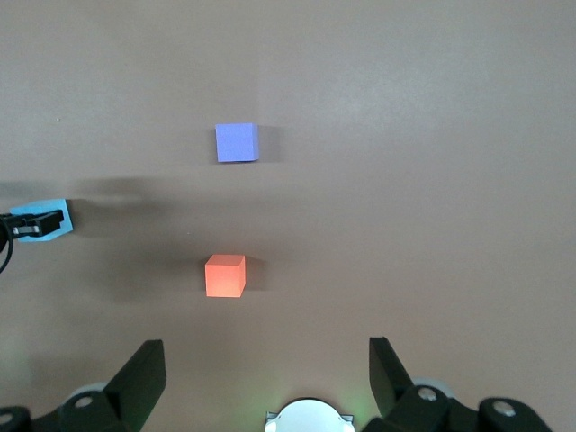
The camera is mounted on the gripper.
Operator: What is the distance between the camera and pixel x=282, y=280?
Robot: roughly 67.6 centimeters
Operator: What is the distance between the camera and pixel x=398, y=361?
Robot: roughly 12.4 centimeters
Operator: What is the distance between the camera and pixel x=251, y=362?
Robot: roughly 72.2 centimeters
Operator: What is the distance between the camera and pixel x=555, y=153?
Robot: roughly 59.1 centimeters
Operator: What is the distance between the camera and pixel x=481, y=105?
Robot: roughly 58.1 centimeters
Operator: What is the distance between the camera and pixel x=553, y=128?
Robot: roughly 58.2 centimeters
